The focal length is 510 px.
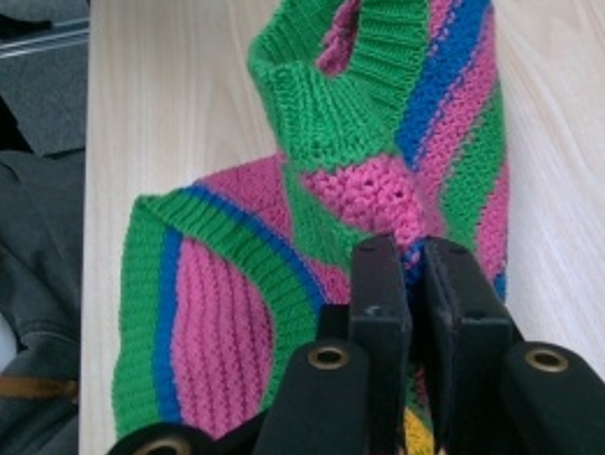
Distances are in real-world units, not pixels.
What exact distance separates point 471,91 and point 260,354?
12.0 centimetres

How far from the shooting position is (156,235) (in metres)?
0.22

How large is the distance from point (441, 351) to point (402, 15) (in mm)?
112

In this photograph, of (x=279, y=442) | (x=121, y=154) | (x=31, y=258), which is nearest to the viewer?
(x=279, y=442)

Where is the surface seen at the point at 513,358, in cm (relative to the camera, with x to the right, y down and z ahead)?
(2.8, 1.8, 6.4)

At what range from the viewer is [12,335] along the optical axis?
1.060 ft

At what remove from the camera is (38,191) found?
369 millimetres

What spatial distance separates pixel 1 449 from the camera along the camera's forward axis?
0.30 metres

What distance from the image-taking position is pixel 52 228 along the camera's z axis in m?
0.36

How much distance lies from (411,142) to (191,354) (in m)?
0.11

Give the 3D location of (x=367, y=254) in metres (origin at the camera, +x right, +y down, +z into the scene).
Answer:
(0.013, 0.005, 0.097)

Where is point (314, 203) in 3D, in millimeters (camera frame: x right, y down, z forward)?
(3, -6, 128)

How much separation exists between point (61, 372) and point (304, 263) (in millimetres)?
204

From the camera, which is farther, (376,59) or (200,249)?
(200,249)

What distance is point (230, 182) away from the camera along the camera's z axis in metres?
0.22

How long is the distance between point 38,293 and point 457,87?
287 millimetres

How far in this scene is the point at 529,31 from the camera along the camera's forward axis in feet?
0.83

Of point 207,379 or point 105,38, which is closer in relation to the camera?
point 207,379

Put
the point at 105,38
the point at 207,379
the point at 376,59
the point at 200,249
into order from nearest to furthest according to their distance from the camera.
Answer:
the point at 376,59 < the point at 207,379 < the point at 200,249 < the point at 105,38

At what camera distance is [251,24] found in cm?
28.7

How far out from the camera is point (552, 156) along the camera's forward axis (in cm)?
21.9

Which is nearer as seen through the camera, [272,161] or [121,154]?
[272,161]

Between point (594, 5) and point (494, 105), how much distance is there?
0.457ft
